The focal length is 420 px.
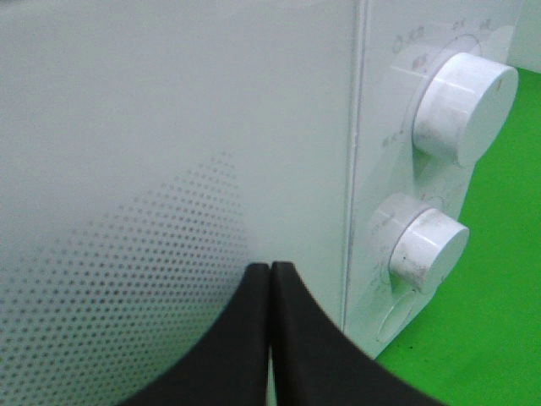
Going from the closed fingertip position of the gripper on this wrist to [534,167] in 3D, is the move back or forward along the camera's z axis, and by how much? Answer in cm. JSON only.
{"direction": "forward", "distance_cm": 32.5}

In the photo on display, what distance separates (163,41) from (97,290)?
0.057m

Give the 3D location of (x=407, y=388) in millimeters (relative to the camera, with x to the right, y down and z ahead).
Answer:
(21, 30, 62)

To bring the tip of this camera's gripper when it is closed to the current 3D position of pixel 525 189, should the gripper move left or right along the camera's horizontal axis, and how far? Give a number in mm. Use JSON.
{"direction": "right", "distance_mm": 256}

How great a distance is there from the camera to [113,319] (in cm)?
10.3

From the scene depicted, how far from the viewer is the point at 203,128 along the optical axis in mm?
97

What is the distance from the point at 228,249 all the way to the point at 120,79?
0.059 m

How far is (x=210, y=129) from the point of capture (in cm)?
9.9

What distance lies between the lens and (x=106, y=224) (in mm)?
91

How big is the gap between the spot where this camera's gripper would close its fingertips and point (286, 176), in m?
0.035

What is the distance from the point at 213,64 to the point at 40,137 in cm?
3.8

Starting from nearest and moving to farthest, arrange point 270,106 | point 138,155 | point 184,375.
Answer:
point 184,375, point 138,155, point 270,106

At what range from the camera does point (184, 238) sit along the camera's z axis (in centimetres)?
10.7

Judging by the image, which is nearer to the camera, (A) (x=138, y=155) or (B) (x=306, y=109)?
(A) (x=138, y=155)

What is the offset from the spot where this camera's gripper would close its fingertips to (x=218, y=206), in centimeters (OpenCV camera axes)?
(-1.3, -2.6, -1.0)

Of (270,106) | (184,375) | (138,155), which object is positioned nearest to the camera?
(184,375)

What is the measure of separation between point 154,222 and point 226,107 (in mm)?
32

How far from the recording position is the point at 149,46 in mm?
81

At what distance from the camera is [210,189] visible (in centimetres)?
10.6

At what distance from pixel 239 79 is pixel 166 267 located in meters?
0.051

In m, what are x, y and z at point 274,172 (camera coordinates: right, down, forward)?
(0.002, -0.004, 0.121)

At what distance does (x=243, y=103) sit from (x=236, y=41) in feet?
0.049

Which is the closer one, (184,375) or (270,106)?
(184,375)

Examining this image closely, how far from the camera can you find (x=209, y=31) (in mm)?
88

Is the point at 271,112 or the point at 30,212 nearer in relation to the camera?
the point at 30,212

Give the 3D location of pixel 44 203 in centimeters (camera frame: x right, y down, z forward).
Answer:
(-4.3, 0.4, 8.0)

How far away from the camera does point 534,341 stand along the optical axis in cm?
30.0
